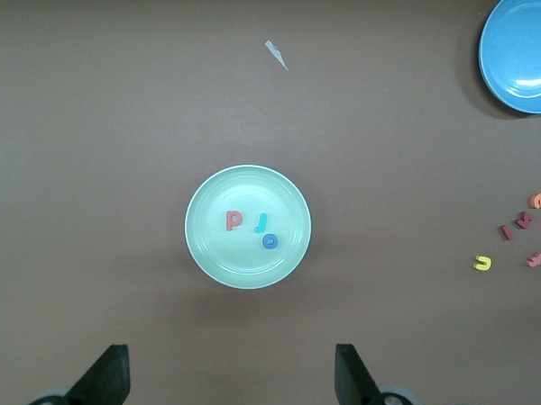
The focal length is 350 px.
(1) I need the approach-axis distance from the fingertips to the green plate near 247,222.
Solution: 40.4 centimeters more.
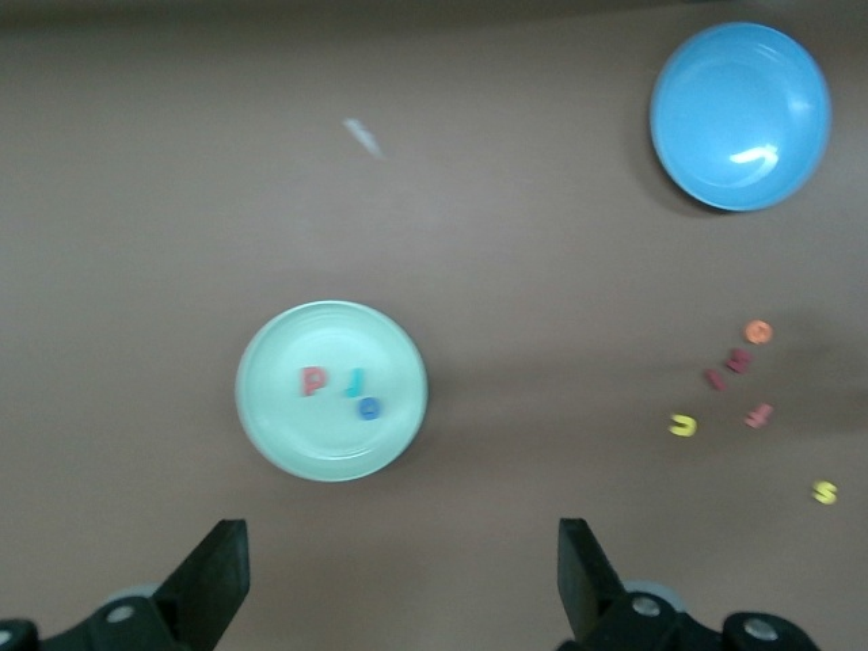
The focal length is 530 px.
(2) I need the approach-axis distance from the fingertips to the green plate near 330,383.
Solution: 41.2 centimeters more.
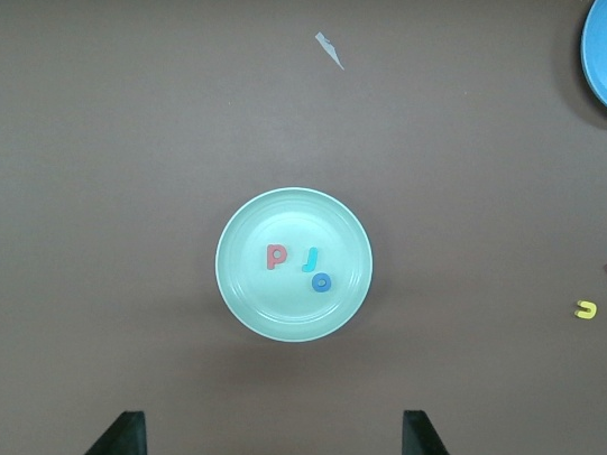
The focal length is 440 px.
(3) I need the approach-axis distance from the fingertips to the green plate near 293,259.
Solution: 40.4 centimeters more.
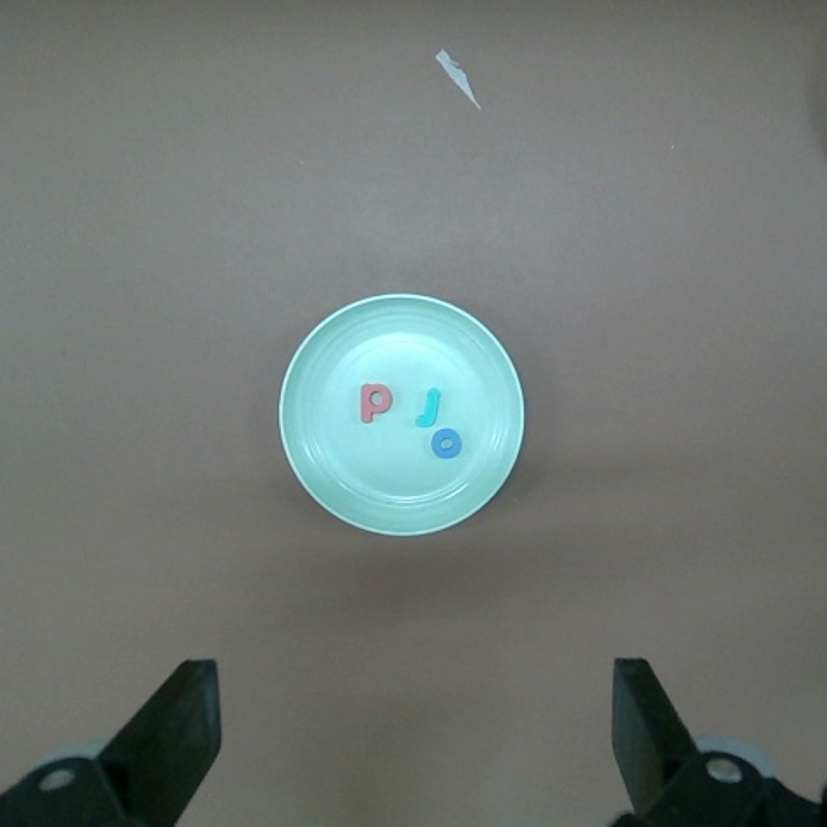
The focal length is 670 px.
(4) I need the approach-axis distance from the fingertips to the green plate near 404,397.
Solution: 39.7 centimeters more.
